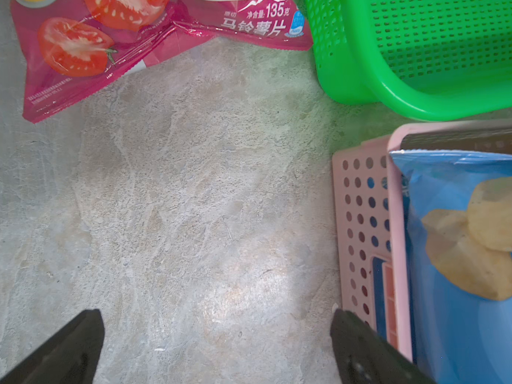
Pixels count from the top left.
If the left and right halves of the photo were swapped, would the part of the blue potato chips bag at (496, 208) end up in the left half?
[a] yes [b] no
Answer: [a] yes
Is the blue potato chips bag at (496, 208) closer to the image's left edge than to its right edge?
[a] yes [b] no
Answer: [b] no
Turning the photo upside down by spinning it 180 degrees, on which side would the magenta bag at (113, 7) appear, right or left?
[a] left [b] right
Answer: [b] right
